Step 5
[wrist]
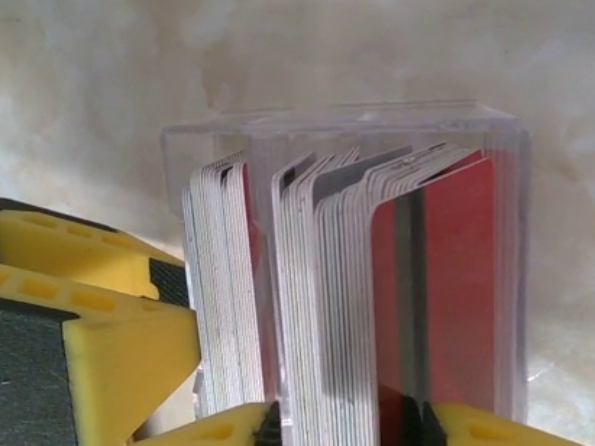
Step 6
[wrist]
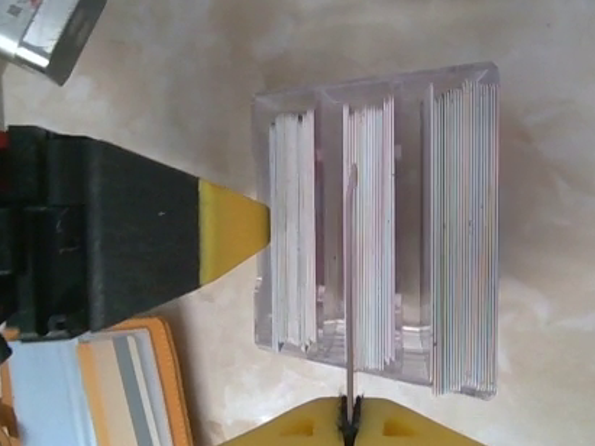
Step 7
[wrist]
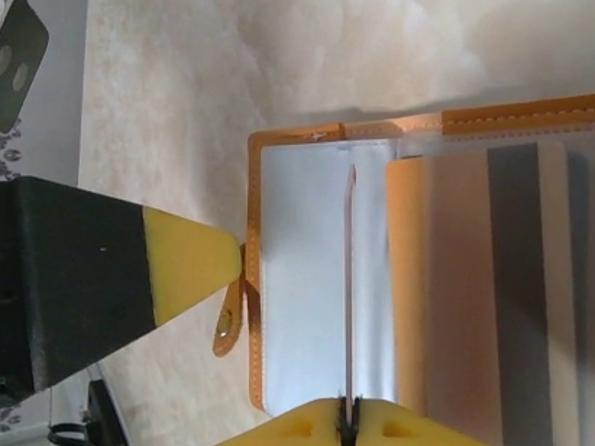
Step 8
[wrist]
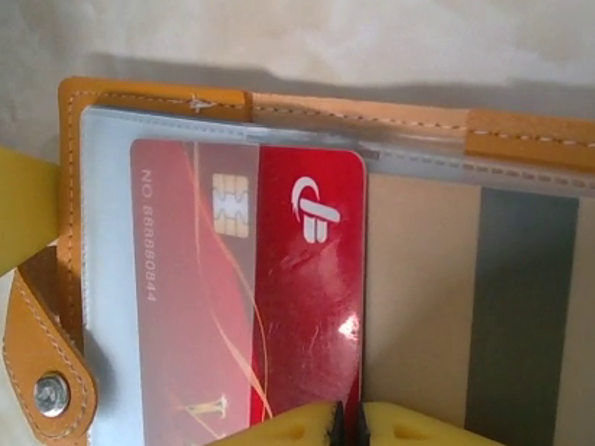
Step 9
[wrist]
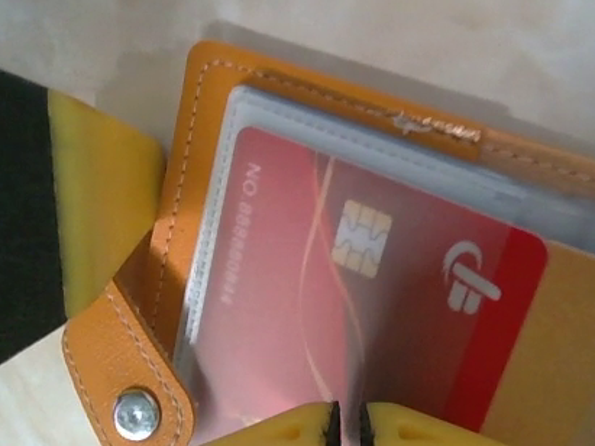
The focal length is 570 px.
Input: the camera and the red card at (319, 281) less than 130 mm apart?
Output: Yes.
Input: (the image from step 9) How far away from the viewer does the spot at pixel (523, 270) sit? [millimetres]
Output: 77 mm.
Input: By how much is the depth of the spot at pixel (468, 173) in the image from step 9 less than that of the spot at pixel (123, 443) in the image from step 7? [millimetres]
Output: 349 mm.
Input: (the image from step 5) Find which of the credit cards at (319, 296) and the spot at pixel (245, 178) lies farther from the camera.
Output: The spot at pixel (245, 178).
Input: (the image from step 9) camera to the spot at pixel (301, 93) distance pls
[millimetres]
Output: 98 mm.
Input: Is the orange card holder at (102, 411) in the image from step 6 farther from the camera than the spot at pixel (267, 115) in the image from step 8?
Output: Yes.
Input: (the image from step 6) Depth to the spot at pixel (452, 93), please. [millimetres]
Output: 155 mm.
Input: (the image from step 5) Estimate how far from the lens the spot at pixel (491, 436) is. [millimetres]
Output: 75 mm.
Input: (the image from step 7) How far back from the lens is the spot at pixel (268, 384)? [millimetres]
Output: 207 mm.
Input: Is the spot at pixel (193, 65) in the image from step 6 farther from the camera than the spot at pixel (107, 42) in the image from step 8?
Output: Yes.
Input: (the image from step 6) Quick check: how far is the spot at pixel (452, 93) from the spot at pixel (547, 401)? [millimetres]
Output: 139 mm.
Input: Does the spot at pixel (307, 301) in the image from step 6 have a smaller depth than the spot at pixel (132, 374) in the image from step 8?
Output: No.
